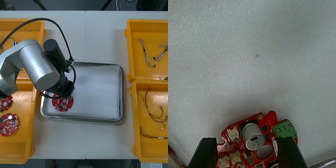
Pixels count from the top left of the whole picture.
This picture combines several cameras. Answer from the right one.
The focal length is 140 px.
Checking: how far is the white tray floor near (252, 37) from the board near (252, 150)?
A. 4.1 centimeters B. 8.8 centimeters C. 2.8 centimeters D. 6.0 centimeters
B. 8.8 centimeters

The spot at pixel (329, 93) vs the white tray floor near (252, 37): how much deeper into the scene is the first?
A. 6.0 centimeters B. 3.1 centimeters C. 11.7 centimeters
B. 3.1 centimeters

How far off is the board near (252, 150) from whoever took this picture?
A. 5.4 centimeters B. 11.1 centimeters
B. 11.1 centimeters

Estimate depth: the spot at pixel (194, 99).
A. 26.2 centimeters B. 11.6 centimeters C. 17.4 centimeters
B. 11.6 centimeters

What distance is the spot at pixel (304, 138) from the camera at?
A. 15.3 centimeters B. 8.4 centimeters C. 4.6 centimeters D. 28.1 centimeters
A. 15.3 centimeters

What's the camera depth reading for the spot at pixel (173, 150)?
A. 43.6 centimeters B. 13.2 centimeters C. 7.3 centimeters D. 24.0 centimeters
B. 13.2 centimeters

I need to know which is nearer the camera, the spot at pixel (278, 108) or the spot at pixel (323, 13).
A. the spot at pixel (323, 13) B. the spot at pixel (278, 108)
A. the spot at pixel (323, 13)

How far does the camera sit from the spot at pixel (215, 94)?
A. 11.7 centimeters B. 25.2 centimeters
A. 11.7 centimeters

